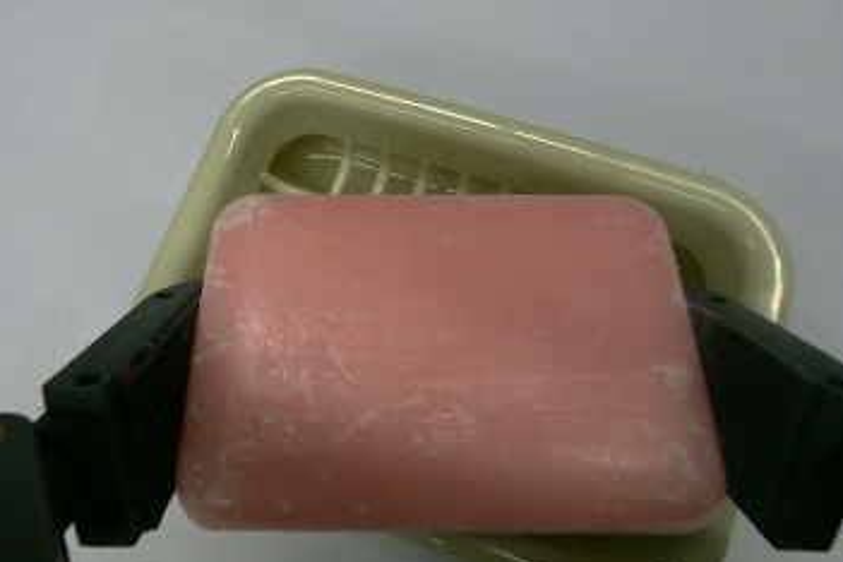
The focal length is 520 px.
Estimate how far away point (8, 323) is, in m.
0.151
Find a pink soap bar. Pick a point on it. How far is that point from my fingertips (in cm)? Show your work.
Where the fingertips would meet: pixel (429, 318), depth ≈ 11.2 cm
Pink soap bar: pixel (447, 383), depth ≈ 7.0 cm
Ahead = object depth − fingertip depth = 7.0 − 11.2 = -4.2 cm
Right of the fingertips ≈ -0.1 cm
Down from the fingertips ≈ 0.6 cm
Total distance = √(ahead² + right² + down²) = √((-4.2)² + (-0.1)² + 0.6²) = 4.2 cm
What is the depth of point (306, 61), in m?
0.157
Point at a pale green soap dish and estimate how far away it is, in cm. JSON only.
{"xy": [323, 133], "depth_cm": 12.7}
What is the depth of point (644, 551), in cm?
8.5
